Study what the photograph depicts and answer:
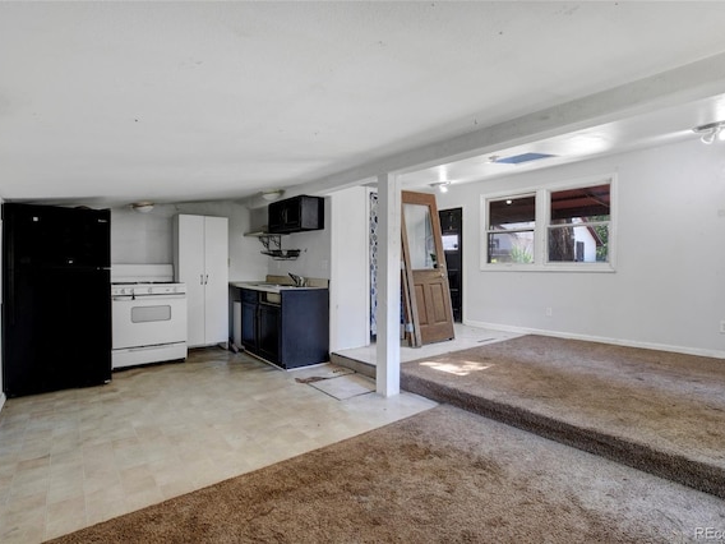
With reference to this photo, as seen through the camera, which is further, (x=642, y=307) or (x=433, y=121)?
(x=642, y=307)

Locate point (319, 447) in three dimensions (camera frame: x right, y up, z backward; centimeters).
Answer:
(-29, -119, -274)

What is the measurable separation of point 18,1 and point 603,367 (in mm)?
4693

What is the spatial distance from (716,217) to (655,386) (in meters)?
2.23

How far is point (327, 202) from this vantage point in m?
4.90

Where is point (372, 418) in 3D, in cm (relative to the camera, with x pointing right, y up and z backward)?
(8, -118, -324)

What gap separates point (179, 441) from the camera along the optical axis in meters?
2.87

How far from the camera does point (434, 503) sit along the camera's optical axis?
209 centimetres

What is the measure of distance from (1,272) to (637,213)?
6.68m

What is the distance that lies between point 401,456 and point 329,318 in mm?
2548

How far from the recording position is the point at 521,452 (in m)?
2.61

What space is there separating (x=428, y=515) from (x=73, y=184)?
12.4 ft

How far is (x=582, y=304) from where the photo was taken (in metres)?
5.28

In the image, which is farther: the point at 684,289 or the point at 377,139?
the point at 684,289

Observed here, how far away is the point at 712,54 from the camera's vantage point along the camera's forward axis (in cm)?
171

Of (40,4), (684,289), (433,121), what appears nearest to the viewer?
(40,4)

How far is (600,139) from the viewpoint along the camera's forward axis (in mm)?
4191

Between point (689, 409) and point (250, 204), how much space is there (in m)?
5.44

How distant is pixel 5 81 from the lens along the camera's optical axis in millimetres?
1504

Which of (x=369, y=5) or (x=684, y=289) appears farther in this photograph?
(x=684, y=289)

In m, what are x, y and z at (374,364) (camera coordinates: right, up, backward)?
(0.13, -1.00, -4.34)

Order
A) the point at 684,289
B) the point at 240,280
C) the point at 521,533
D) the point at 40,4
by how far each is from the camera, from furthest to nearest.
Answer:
the point at 240,280 > the point at 684,289 > the point at 521,533 > the point at 40,4

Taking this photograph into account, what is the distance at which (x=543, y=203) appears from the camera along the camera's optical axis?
566cm
